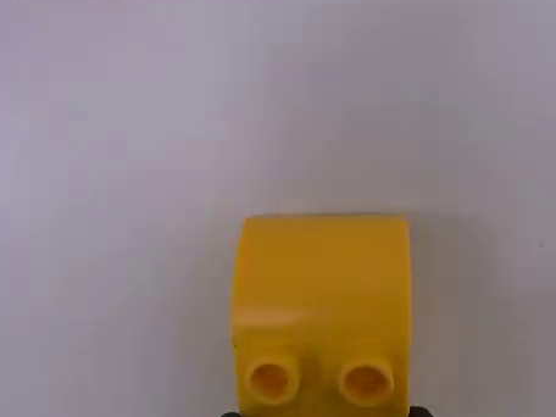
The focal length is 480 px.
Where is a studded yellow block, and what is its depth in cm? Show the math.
Location: (323, 282)
Opposite edges: (235, 355), (407, 355)
Size in pixels = 407 - 235 = 172 px
Physical size ≈ 3.0 cm
Distance from the camera = focal length · physical size / size in pixels = 480 · 3.0 / 172 = 8.4 cm
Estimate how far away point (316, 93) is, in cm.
8.8
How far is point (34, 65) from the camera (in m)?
0.087
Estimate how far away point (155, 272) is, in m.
0.099
